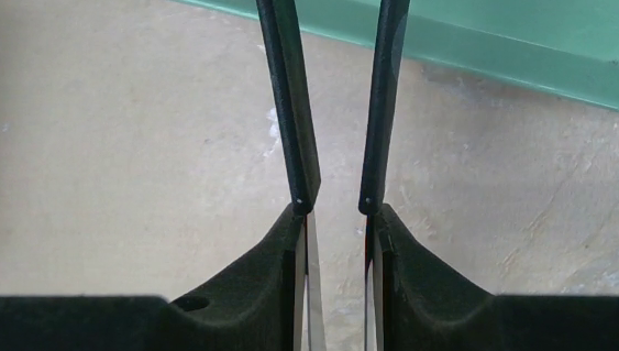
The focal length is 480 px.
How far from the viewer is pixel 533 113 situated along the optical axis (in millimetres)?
169

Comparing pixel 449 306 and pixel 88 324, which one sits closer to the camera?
pixel 88 324

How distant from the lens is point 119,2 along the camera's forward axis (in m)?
0.20

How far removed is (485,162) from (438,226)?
0.117 feet

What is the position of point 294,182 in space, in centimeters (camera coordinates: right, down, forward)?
(-0.4, 0.2, 13.4)

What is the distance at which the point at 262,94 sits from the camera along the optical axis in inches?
7.88

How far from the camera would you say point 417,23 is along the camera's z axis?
16.2cm

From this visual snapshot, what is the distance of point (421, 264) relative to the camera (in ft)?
0.31

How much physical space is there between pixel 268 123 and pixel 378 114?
0.08m

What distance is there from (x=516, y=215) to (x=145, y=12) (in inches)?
6.86

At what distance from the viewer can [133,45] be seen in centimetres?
20.9

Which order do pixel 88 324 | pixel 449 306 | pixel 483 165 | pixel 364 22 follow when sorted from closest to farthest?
pixel 88 324 → pixel 449 306 → pixel 364 22 → pixel 483 165

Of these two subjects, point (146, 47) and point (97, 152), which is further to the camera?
point (97, 152)

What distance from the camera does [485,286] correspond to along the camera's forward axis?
208 millimetres

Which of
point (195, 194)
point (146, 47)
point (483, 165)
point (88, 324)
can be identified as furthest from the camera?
point (195, 194)

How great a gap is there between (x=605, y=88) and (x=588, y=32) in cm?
2.0

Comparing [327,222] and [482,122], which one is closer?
[482,122]

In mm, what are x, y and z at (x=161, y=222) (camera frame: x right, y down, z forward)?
(-76, 24, 250)

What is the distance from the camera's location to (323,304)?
24.2 centimetres

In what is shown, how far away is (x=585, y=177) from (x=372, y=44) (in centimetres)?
9.7

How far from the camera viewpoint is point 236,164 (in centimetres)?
22.0

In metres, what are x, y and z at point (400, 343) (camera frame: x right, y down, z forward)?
(0.016, 0.029, 0.081)
